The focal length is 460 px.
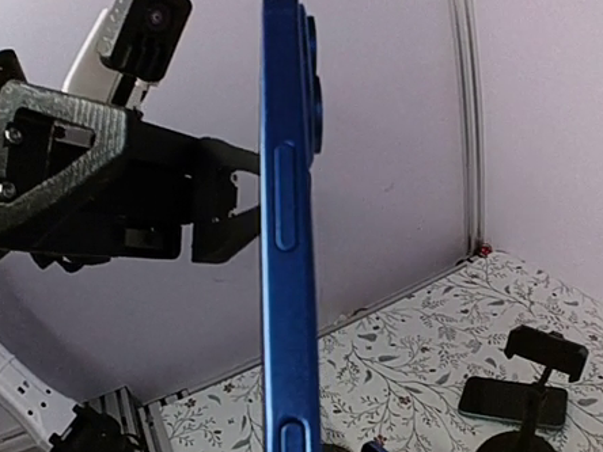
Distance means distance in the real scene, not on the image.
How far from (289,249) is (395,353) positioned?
657mm

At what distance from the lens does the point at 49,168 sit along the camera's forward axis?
162 millimetres

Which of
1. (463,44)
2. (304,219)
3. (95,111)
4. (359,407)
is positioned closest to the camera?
(304,219)

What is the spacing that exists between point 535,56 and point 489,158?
0.233m

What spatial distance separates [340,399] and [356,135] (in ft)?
1.349

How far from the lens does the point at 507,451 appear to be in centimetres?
46.3

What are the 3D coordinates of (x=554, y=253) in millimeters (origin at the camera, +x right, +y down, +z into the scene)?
(454, 43, 745)

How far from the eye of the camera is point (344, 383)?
641mm

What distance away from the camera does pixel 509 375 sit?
58.5 cm

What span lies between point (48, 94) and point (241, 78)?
1.684 ft

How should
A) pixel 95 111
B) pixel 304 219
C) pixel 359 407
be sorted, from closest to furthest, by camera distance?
pixel 304 219, pixel 95 111, pixel 359 407

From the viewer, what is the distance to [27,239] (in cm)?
14.6

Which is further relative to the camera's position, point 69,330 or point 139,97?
point 69,330

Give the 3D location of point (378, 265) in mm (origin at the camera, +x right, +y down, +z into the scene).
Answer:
(143, 73, 851)

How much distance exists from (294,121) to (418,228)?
32.52 inches

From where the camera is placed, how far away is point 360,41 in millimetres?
688

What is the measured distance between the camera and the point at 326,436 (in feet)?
1.835

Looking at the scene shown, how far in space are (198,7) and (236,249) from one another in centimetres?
47.2

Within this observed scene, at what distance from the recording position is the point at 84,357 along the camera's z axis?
65.5cm

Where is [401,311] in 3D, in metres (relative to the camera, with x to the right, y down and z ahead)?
(0.171, 0.145, 0.768)

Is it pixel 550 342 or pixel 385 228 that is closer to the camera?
pixel 550 342

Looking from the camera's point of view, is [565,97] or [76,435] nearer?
[76,435]

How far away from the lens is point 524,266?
81.0cm
